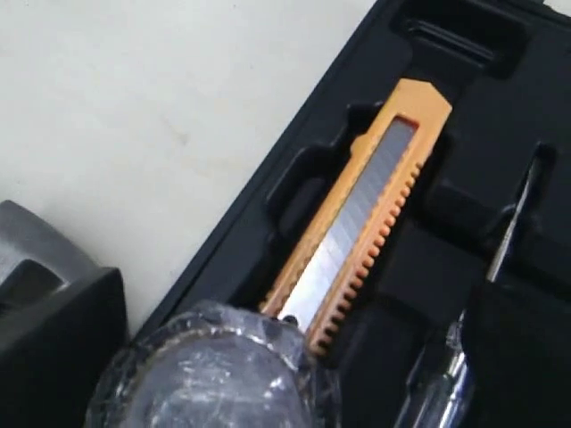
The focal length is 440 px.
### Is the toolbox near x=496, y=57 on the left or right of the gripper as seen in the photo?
right

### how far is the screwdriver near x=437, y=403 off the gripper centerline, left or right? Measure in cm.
4 centimeters to the right

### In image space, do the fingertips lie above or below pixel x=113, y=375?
above

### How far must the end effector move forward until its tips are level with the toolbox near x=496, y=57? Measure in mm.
108 millimeters

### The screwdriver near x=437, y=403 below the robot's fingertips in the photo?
yes

